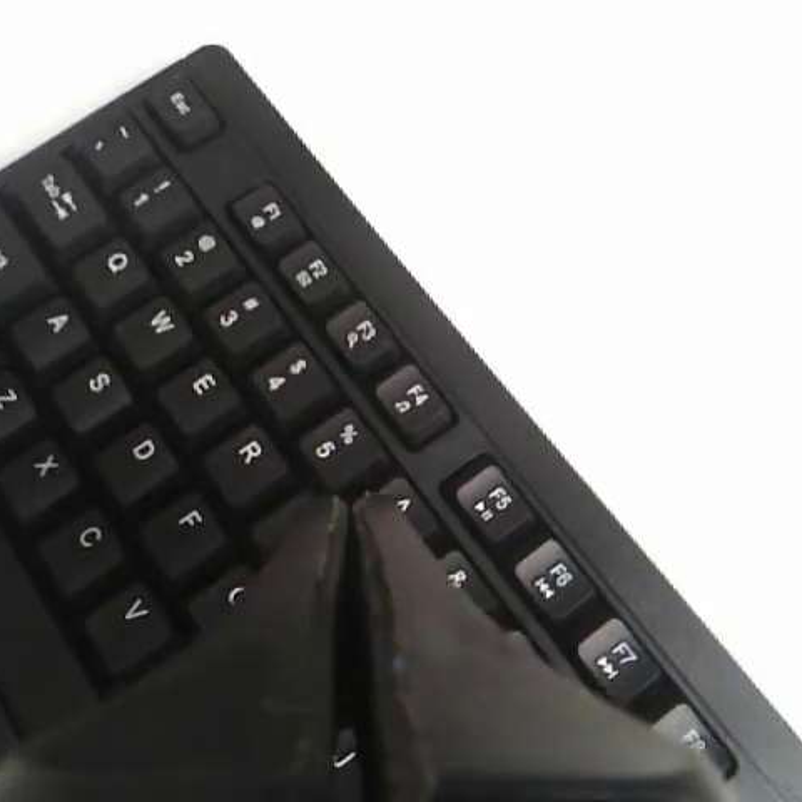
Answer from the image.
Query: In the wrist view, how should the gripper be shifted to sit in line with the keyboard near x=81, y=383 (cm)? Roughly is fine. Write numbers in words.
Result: left by six centimetres and up by one centimetre
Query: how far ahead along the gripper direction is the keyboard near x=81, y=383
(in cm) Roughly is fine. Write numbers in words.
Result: seven centimetres
